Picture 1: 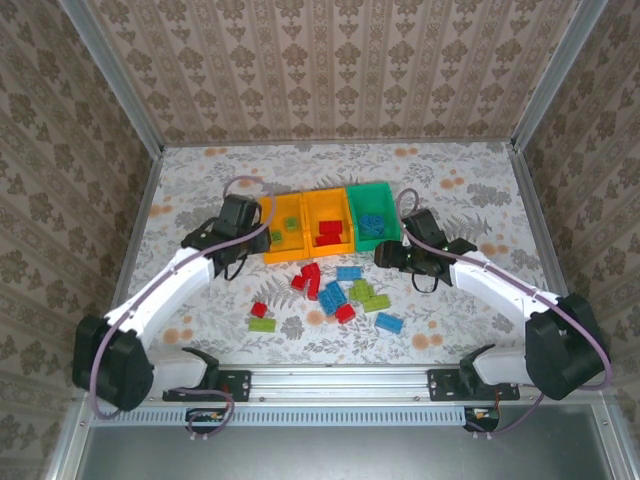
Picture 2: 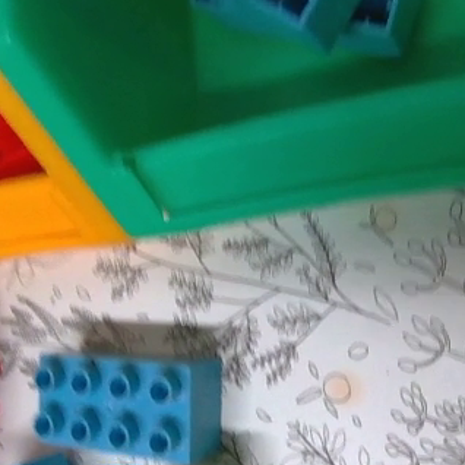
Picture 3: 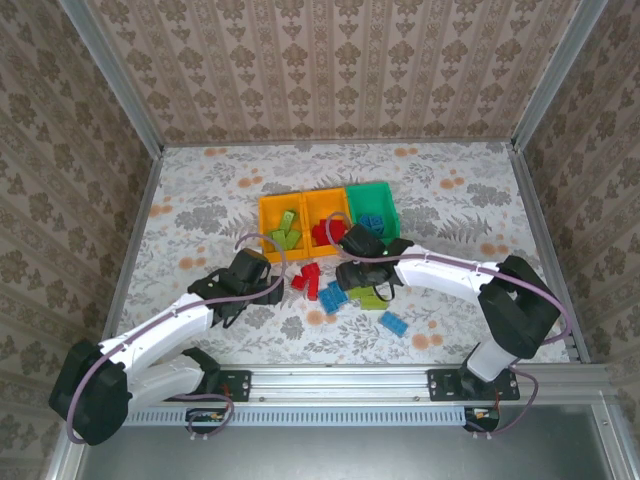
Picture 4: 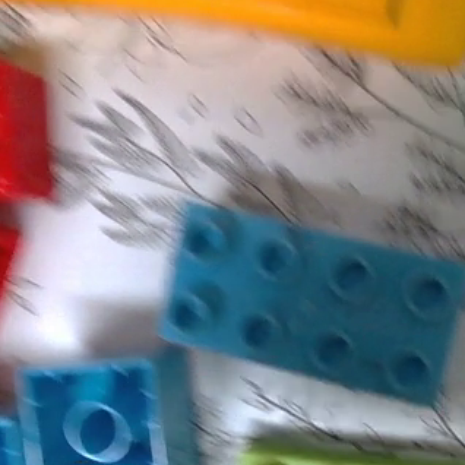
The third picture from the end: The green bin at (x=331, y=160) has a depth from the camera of 5.6 inches.
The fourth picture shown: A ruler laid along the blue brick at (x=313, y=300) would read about 2.4 inches.
